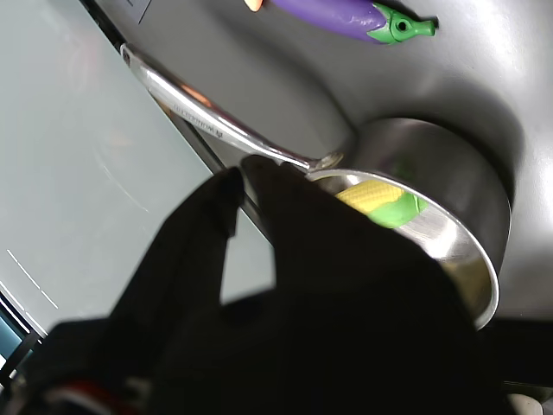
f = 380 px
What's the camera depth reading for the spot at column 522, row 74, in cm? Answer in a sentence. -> The spot at column 522, row 74 sits about 19.8 centimeters away.
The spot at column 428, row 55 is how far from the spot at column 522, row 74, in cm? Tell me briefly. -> 7.8 centimeters or so.
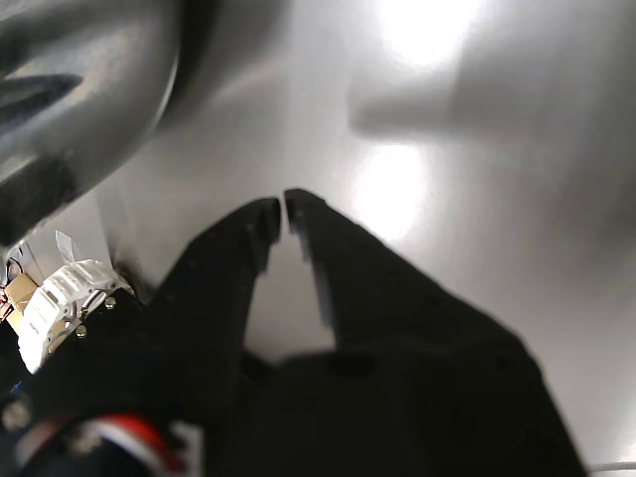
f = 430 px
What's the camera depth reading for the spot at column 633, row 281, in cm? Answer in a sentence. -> The spot at column 633, row 281 sits about 10.3 centimeters away.
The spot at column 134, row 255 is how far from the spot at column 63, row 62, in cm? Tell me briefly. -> 20.3 centimeters or so.
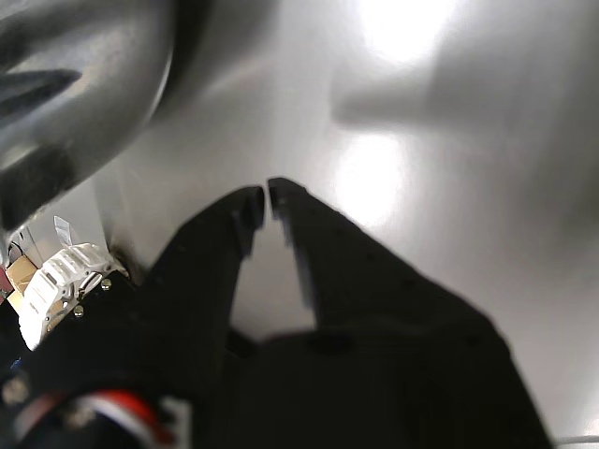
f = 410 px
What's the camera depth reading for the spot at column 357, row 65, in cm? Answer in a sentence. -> The spot at column 357, row 65 sits about 11.9 centimeters away.
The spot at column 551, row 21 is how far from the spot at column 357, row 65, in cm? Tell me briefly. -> 6.6 centimeters or so.
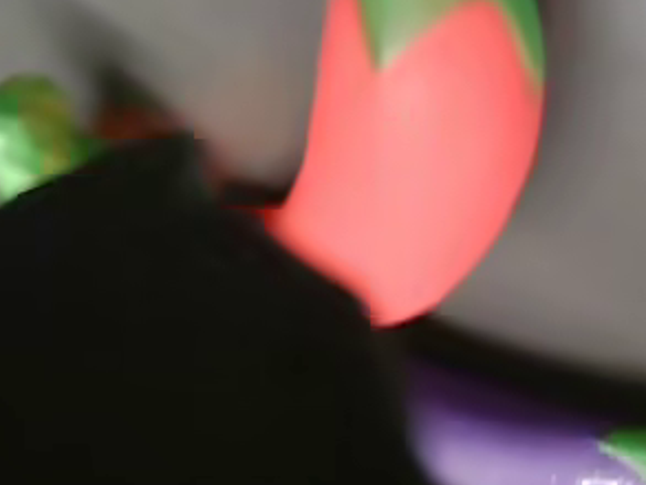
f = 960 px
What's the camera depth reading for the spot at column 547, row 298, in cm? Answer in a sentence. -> The spot at column 547, row 298 sits about 21.0 centimeters away.
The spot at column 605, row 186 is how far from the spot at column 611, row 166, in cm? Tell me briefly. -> 0.5 centimeters or so.
